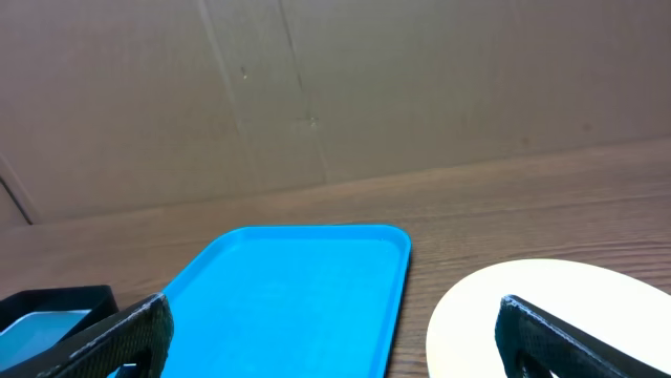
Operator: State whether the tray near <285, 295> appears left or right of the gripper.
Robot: left
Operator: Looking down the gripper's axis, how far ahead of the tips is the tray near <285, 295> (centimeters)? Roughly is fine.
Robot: 23 cm
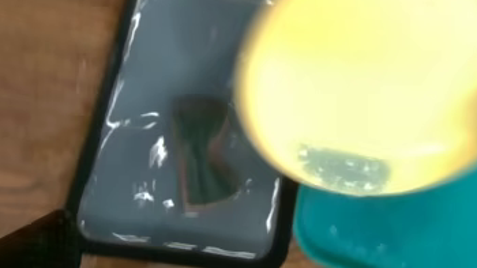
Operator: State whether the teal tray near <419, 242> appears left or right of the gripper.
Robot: right
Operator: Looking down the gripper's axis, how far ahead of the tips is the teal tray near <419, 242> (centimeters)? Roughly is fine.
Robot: 27 cm
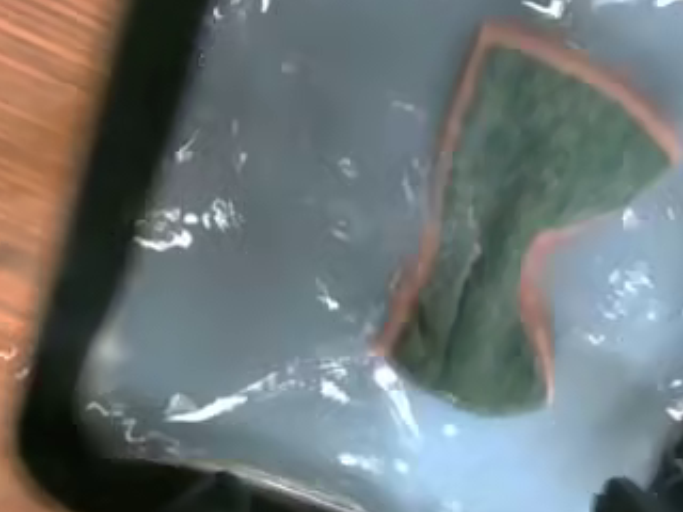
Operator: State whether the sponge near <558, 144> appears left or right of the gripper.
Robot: right
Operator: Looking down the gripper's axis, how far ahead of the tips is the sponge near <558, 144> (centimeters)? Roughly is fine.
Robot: 10 cm
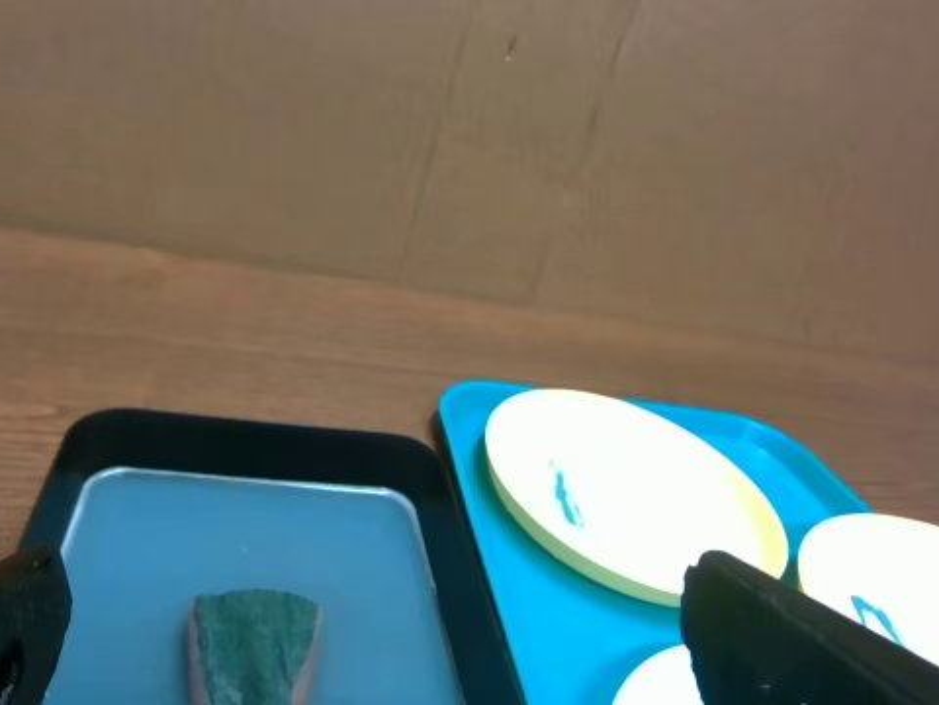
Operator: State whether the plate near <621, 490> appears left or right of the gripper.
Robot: right
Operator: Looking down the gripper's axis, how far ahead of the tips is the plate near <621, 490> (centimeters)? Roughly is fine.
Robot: 26 cm
